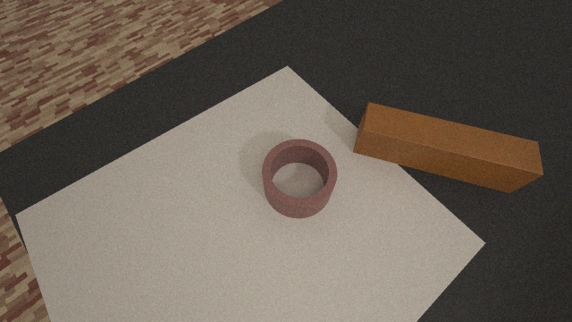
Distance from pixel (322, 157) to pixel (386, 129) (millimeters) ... 96 mm
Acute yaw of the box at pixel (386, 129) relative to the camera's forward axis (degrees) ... 75°
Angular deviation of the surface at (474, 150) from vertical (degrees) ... 90°
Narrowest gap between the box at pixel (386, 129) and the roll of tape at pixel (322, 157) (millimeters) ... 55 mm
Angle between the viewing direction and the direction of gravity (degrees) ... 29°
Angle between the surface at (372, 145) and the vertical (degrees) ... 0°
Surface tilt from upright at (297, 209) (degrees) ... 1°
